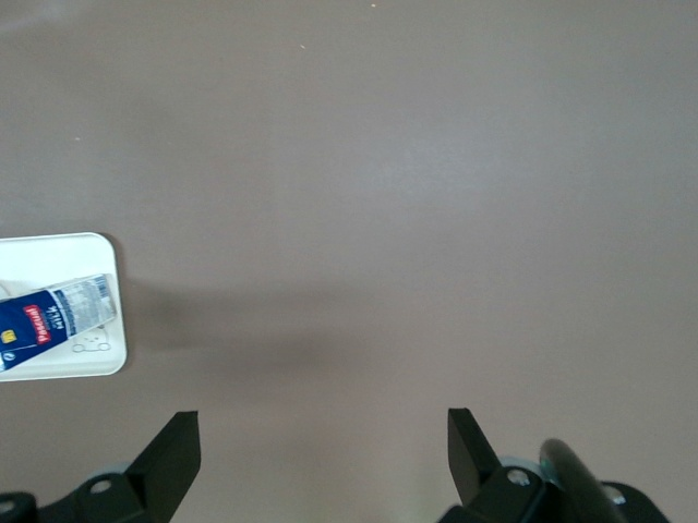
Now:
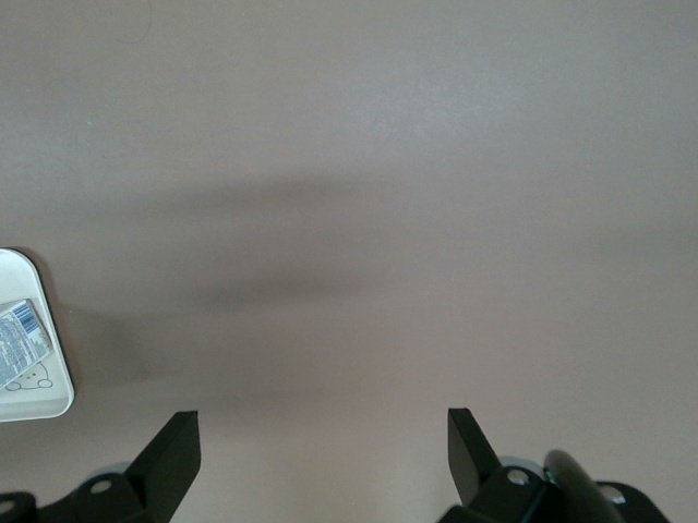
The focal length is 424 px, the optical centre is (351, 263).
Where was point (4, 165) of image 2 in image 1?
[105, 171]
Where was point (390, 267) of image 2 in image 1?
[386, 256]
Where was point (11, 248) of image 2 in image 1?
[98, 233]
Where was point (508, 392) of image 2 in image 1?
[483, 366]
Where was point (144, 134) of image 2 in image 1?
[209, 151]
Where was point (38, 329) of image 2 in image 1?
[108, 298]
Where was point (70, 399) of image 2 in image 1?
[122, 361]
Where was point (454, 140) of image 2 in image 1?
[434, 160]
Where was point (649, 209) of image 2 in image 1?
[583, 215]
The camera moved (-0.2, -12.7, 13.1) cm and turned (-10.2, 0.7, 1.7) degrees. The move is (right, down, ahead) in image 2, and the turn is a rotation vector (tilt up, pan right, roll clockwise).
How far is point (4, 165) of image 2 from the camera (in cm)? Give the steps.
In image 1: (105, 171)
Lens distortion: small
Without the rotation = (105, 171) rotated by (10.2, -0.7, -1.7) degrees = (80, 95)
Disparity in x = 80 - 4 = 76 px
Pixels from centre = 80 - 351 = -271 px
Depth = (focal length · move right - pixels from centre · move ahead) / disparity = (424 · (-0.2) - (-271) · 13.1) / 76 = (-84.8 - (-3550.1)) / 76 = 3465.3 / 76 = 45.6 cm
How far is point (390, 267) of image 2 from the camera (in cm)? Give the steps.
In image 1: (386, 256)
Lens distortion: small
Without the rotation = (386, 256) rotated by (10.2, -0.7, -1.7) degrees = (380, 179)
Disparity in y = 179 - 267 = -88 px
Pixels from centre = 179 - 263 = -84 px
Depth = (focal length · move down - pixels from centre · move ahead) / disparity = (424 · (-12.7) - (-84) · 13.1) / (-88) = (-5384.8 - (-1100.4)) / (-88) = -4284.4 / (-88) = 48.7 cm
